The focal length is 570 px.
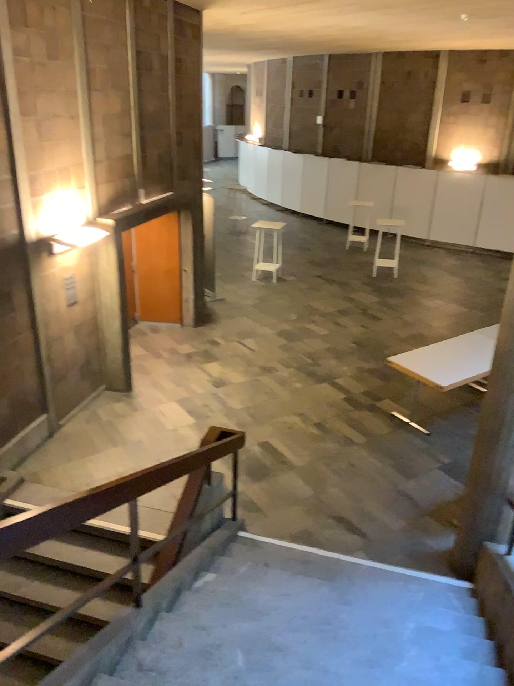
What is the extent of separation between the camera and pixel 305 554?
177 inches

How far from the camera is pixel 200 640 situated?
2902 millimetres

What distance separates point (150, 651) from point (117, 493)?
819 mm

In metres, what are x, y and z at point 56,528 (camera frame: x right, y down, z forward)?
(-0.75, 0.73, 2.13)

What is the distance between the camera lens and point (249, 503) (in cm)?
499

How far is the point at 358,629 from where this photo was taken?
3346mm

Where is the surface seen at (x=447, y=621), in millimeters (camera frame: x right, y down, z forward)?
(1219, 1824, 3611)

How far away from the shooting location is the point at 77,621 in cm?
281

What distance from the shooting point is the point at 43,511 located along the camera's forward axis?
6.83ft

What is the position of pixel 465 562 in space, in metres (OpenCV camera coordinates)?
(1.66, 1.80, 4.48)

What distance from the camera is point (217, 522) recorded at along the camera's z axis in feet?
15.2

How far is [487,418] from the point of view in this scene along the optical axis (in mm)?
4234

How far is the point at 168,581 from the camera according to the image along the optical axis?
350 cm

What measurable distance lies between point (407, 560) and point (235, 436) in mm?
1962

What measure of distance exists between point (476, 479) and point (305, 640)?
1.98 meters
